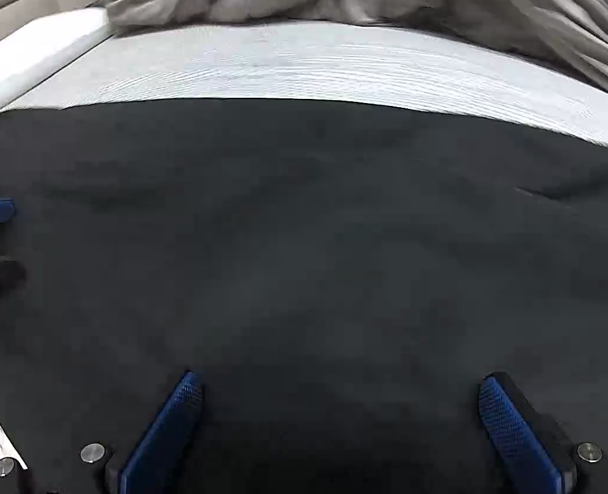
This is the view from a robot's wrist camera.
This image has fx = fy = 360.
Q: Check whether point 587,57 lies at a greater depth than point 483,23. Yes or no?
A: no
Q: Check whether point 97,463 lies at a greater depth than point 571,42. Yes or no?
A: no
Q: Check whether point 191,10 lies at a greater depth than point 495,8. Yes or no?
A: yes
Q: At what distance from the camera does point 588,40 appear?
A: 40.2 centimeters
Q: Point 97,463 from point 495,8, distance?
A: 74.0 centimeters
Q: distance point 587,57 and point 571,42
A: 4.5 centimeters
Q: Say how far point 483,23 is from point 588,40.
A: 20.2 centimeters
